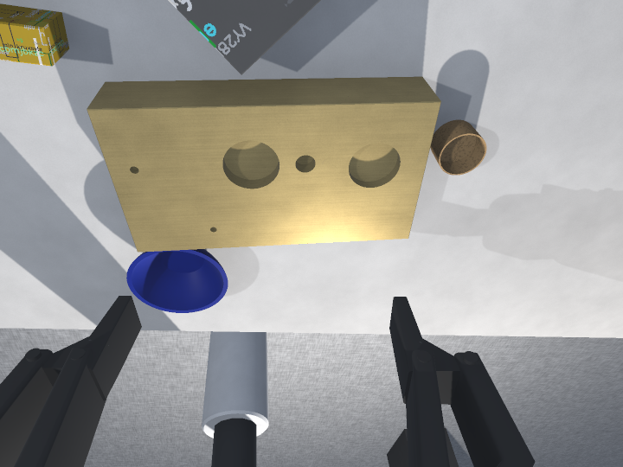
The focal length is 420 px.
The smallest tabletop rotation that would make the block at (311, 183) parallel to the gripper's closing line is 2°.
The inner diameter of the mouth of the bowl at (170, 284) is 74 millimetres.
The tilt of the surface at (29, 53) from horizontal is 0°.
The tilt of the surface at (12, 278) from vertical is 90°.
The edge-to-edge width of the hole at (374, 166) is 35 millimetres.
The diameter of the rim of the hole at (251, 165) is 37 millimetres.
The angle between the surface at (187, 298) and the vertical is 31°.
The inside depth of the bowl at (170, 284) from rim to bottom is 28 millimetres.
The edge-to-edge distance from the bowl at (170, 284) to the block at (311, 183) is 5 millimetres.
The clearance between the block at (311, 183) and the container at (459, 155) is 16 millimetres.
